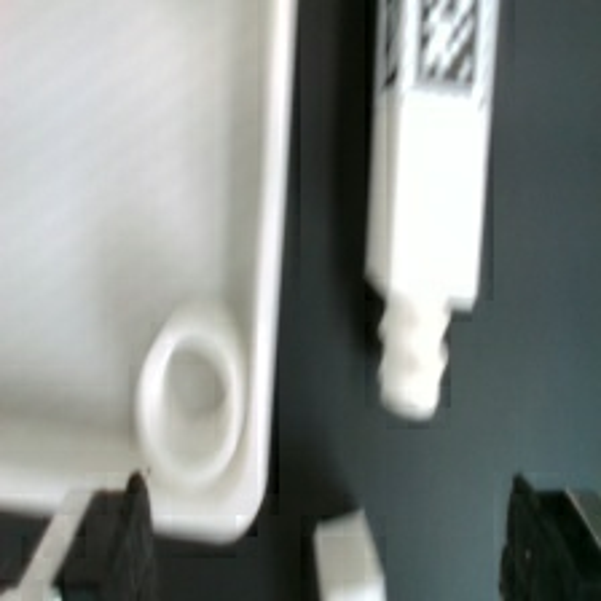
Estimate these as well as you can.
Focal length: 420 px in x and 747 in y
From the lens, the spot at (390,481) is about 18.6 cm away.
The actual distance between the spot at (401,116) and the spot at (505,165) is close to 4.8 cm.
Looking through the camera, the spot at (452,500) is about 18.8 cm away.
